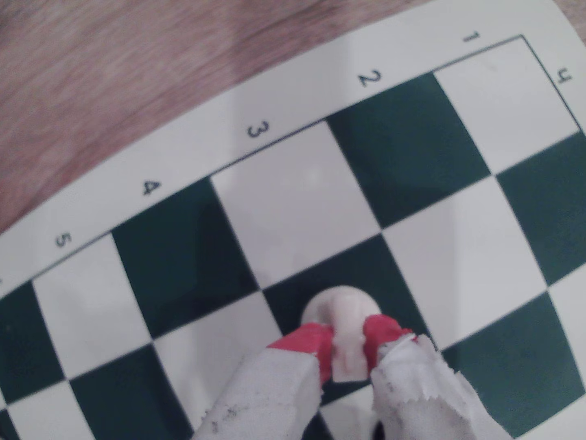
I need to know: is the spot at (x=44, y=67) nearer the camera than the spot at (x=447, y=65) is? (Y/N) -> N
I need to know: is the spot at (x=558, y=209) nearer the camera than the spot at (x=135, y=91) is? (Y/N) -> Y
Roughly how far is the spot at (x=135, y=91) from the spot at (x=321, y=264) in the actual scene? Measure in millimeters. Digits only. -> 86
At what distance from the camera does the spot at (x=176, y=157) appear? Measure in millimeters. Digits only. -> 152
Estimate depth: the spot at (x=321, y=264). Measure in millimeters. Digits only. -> 140
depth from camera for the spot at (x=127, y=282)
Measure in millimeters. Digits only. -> 147
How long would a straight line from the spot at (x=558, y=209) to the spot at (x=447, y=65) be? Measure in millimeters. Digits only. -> 57
